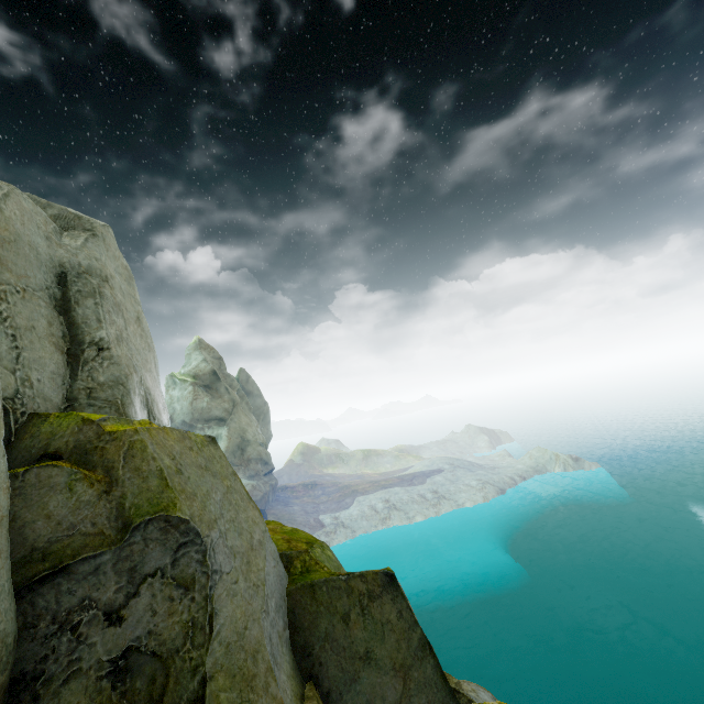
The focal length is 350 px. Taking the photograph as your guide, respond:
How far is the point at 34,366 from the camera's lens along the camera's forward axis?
28.6 feet

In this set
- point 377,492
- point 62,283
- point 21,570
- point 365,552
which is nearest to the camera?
point 21,570

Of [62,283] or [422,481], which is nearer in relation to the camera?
[62,283]

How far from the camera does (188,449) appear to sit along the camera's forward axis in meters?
8.61

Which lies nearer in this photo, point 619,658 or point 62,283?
point 62,283

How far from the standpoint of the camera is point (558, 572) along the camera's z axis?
44.8m

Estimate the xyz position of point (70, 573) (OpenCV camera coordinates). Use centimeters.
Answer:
(-460, 363, 576)

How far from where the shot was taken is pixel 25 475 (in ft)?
20.0

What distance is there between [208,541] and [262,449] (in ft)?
167

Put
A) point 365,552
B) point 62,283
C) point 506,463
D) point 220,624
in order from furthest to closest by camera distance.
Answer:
point 506,463
point 365,552
point 62,283
point 220,624

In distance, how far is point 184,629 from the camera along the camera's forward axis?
6242 mm

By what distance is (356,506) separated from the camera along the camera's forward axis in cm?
5050

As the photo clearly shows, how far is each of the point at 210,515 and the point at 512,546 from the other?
48.8m

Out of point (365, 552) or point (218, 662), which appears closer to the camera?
point (218, 662)

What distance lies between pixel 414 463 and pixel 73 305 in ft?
229

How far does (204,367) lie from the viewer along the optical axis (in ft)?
191

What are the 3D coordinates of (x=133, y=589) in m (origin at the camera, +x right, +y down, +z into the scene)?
(-3.86, 4.19, 6.21)

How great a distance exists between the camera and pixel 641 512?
4975cm

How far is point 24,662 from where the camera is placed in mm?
5109

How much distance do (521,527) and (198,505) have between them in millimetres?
53703

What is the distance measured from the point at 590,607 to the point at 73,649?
49.8 meters

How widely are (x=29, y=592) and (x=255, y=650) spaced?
157 inches

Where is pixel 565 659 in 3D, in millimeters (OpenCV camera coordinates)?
(19051, 27377, 31344)
